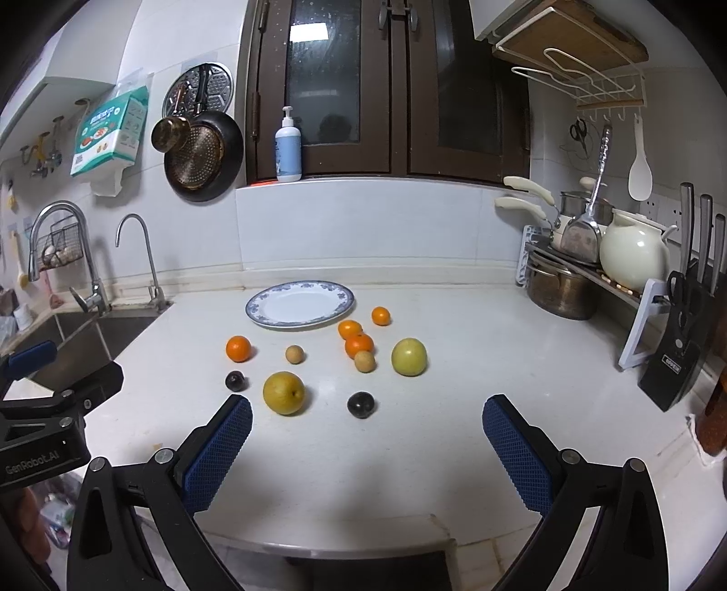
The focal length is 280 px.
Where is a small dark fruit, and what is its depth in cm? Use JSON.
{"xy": [362, 405], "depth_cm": 28.9}
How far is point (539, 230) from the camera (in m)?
0.59
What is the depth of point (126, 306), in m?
0.58
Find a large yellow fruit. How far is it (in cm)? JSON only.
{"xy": [284, 390], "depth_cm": 28.0}
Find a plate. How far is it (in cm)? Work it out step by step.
Position in the image: (296, 304)
Edge pixels: (245, 310), (354, 298)
Size in the image = √((354 - 245)² + (310 - 298)²) = 110 px
Real size ≈ 21.9 cm
Distance from the camera = focal length · real size / size in the image = 280 · 21.9 / 110 = 55.7 cm
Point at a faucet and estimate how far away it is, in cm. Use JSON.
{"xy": [157, 296], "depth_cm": 55.3}
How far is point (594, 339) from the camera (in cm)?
42.9
